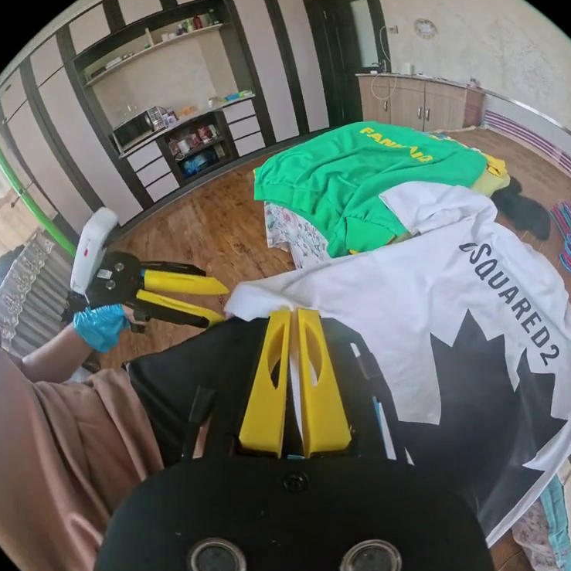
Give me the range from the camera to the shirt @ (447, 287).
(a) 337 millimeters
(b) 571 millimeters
(a) 337 millimeters
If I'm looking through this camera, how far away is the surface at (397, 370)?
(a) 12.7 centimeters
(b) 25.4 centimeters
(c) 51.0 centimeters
(b) 25.4 centimeters
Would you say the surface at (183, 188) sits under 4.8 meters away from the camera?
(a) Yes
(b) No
(a) Yes
